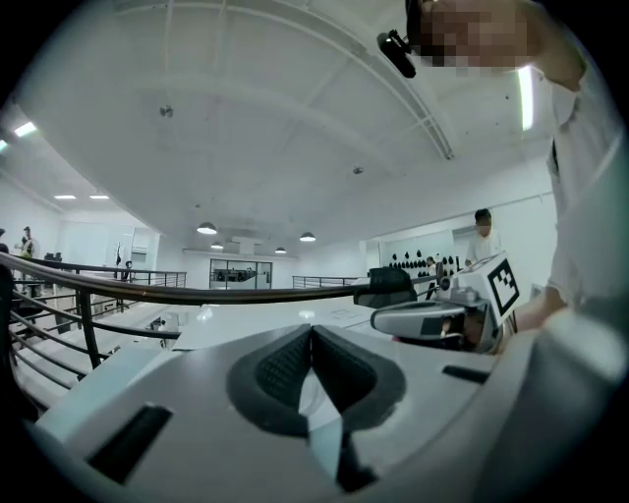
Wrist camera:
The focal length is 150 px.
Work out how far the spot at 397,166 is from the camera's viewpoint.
About 3.12 m.
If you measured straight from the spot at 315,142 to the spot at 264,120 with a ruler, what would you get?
Around 1.08 m.
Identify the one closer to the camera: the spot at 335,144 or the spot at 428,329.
Pretty sure it's the spot at 428,329.
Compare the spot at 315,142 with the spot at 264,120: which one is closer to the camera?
The spot at 264,120 is nearer.
